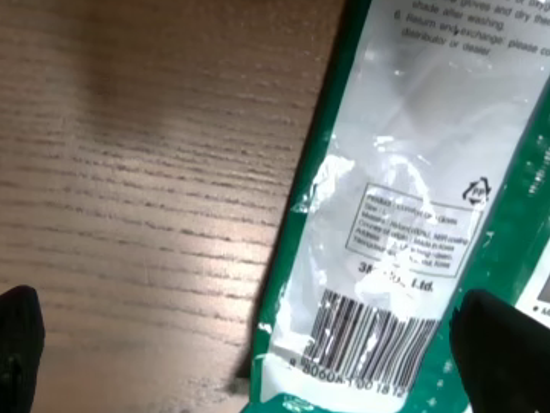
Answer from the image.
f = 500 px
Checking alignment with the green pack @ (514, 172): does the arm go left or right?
right

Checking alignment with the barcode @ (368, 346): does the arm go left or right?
right

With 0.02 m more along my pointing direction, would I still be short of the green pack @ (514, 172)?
Yes

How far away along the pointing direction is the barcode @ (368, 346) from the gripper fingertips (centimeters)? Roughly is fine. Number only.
4

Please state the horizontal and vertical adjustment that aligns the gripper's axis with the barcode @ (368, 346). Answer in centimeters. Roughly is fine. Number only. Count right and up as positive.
(4, -5)

